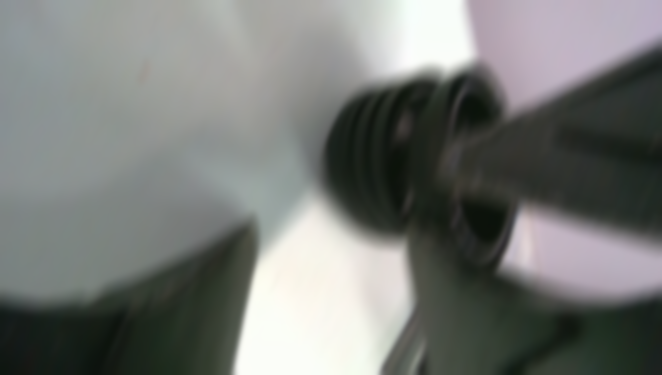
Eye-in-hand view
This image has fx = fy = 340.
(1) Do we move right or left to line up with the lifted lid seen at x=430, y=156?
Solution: Right.
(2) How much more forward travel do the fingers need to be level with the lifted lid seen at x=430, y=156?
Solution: About 0.3 inches.
